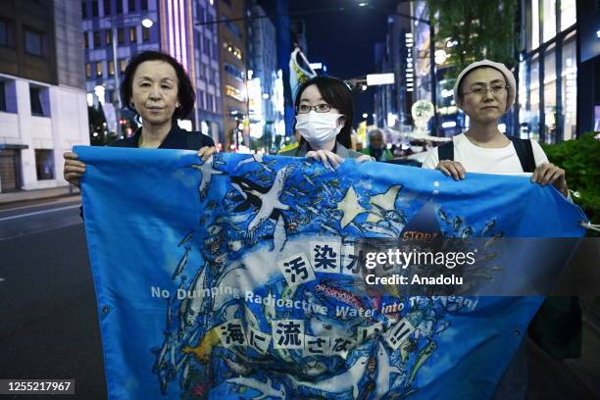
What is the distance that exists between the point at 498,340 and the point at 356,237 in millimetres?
904

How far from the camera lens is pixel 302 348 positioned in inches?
97.2

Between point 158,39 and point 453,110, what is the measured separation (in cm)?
3487

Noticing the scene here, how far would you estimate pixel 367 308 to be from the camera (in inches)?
97.9

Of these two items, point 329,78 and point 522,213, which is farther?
point 329,78

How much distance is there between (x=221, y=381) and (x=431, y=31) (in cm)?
1853

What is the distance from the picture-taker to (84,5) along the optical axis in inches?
2482

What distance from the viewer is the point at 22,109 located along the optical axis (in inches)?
1276

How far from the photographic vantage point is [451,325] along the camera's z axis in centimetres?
253

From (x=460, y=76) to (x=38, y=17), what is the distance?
39124mm

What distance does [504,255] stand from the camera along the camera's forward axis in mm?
2594

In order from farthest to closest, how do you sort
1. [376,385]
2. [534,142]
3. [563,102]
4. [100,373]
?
[563,102] → [100,373] → [534,142] → [376,385]

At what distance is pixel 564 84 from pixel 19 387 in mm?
17939

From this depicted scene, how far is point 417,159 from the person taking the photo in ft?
10.3

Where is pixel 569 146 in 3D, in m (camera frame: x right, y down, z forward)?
(2.62, -0.52, 4.88)

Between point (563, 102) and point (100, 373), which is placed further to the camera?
point (563, 102)

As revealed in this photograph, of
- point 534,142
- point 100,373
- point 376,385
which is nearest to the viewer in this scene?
point 376,385

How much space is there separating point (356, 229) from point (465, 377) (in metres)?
0.93

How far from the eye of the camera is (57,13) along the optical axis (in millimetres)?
36688

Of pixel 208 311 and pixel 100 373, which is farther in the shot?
pixel 100 373

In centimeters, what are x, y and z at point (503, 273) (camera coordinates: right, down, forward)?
(105, 38, 257)

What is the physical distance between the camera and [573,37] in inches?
635

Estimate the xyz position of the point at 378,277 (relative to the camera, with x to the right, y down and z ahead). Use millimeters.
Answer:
(398, 393, 2518)
